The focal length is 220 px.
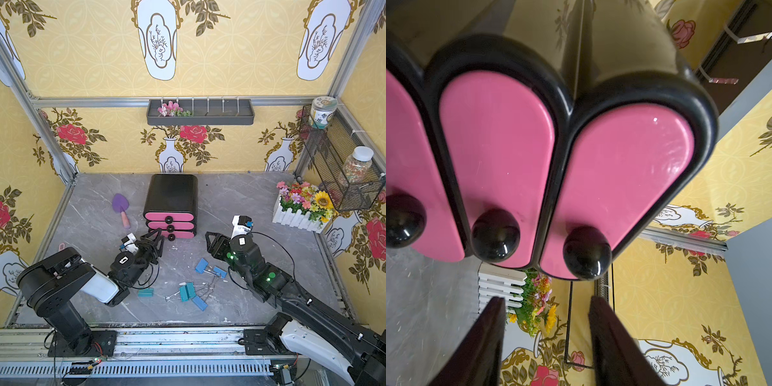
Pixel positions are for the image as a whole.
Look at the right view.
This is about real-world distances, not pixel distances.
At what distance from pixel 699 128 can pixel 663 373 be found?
2.897 ft

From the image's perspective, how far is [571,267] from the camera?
13.4 centimetres

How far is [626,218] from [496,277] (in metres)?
0.491

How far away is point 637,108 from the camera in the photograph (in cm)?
8.0

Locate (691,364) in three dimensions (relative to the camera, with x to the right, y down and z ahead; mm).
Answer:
(356, 521, 785)

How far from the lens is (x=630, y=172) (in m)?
0.101

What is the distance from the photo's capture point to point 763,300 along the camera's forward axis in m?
0.908

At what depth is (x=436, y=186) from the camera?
11.1cm

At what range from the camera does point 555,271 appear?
0.633 feet

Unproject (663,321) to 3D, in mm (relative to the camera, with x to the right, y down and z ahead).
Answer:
(286, 422, 825)

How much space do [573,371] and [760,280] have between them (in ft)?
2.497

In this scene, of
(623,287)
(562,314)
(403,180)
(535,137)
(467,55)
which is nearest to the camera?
(467,55)

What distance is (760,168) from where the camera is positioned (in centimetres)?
71.3

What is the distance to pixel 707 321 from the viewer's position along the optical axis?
87.7 centimetres

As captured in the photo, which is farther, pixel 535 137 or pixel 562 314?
pixel 562 314

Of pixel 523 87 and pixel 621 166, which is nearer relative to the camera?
pixel 523 87

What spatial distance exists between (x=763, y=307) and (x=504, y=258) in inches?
43.23
